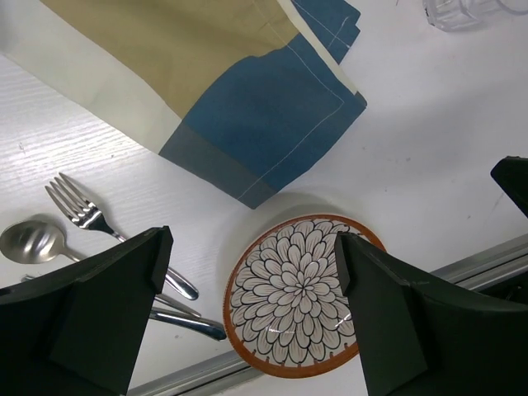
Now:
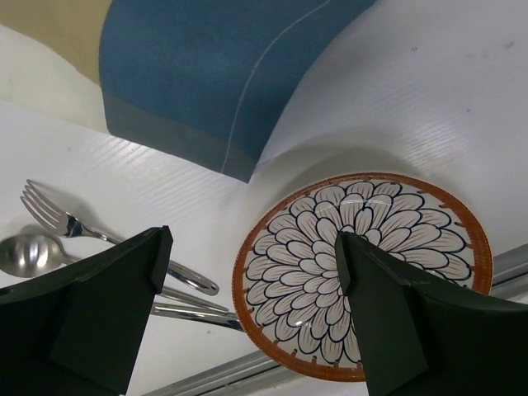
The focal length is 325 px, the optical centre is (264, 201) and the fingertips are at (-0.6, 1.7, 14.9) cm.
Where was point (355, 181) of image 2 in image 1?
[324, 220]
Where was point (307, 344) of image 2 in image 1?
[263, 346]
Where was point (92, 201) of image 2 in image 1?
[113, 202]
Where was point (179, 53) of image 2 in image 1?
[261, 116]
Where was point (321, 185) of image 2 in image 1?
[303, 218]
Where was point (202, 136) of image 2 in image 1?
[241, 169]
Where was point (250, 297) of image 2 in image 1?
[232, 299]
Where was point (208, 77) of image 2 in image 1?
[272, 135]
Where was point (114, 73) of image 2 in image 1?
[201, 114]
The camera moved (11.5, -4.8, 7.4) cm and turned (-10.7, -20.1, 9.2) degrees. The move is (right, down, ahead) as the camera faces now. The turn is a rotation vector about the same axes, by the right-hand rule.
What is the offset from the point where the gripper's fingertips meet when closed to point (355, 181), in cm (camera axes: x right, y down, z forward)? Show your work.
Same point in image 1: (324, 220)
Lens distortion: small
Corrected for the turn = (324, 220) rotated by (10.7, 20.1, -9.2) degrees = (455, 135)
Shift in x = 455 − 355 = 100 px
Pixels from centre = 455 − 264 = 191 px
Depth = (focal length × move right − pixels from centre × move ahead) ÷ shift = (325 × 11.5 − 191 × 7.4) ÷ 100 = (3737.5 − 1413.4) ÷ 100 = 2324.1 ÷ 100 = 23.2 cm
Right of the camera = (x − centre x) × depth ÷ focal length = (355 − 264) × 23.2 ÷ 325 = 6.5 cm
Down from the camera = (y − centre y) × depth ÷ focal length = (181 − 201) × 23.2 ÷ 325 = -1.4 cm
Offset = (right, down, depth) − fingertips = (6.5, -1.4, 23.2) − (-0.6, 1.7, 14.9) = (7.1, -3.1, 8.3) cm
Would the fingertips close on that exact spot? no
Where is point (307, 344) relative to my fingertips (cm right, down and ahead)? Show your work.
Same point in image 1: (263, 346)
Lens distortion: small
Corrected for the turn = (263, 346) rotated by (10.7, 20.1, -9.2) degrees = (397, 275)
Shift in x = 397 − 307 = 90 px
Pixels from centre = 397 − 264 = 133 px
Depth = (focal length × move right − pixels from centre × move ahead) ÷ shift = (325 × 11.5 − 133 × 7.4) ÷ 90 = (3737.5 − 984.2) ÷ 90 = 2753.3 ÷ 90 = 30.6 cm
Right of the camera = (x − centre x) × depth ÷ focal length = (307 − 264) × 30.6 ÷ 325 = 4.0 cm
Down from the camera = (y − centre y) × depth ÷ focal length = (344 − 201) × 30.6 ÷ 325 = 13.5 cm
Offset = (right, down, depth) − fingertips = (4.0, 13.5, 30.6) − (-0.6, 1.7, 14.9) = (4.6, 11.8, 15.7) cm
Would the fingertips close on that exact spot? no
